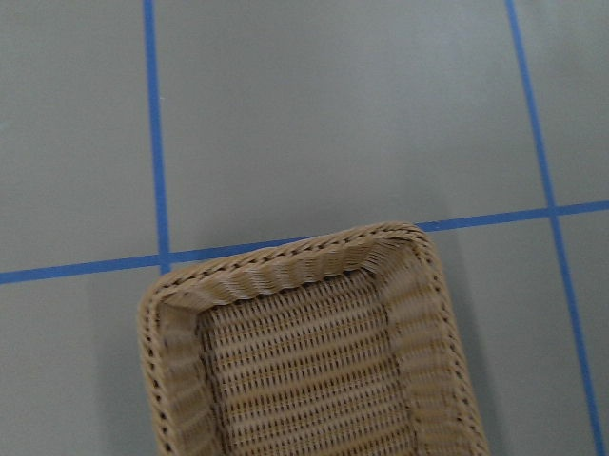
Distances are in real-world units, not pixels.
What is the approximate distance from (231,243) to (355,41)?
0.268 meters

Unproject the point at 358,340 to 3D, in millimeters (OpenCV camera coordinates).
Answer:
(50, 104, 415)

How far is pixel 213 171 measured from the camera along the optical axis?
43.6cm

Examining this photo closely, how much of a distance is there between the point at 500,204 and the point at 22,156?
491 mm

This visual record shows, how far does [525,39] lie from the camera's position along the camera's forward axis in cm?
54.8

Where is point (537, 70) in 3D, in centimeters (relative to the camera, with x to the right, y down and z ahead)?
(28.6, -19.6, 54.3)

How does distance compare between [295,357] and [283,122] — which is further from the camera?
[283,122]

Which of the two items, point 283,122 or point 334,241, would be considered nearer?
point 334,241

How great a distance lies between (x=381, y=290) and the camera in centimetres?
42.2

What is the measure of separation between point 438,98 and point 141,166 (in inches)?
13.09

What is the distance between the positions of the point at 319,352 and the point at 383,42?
1.150 feet

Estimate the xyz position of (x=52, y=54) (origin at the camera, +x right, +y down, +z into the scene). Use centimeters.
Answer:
(-24.3, -16.9, 42.4)

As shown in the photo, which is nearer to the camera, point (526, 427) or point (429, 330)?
point (429, 330)

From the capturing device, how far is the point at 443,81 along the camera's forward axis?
1.677 ft

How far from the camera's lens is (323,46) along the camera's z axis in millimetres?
486

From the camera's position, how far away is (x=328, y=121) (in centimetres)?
47.2

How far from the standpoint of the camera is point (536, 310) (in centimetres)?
48.5

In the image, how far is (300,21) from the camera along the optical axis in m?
0.486

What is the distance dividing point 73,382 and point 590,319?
0.533m

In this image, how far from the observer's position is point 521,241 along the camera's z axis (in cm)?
49.6

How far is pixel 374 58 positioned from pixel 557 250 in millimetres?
302
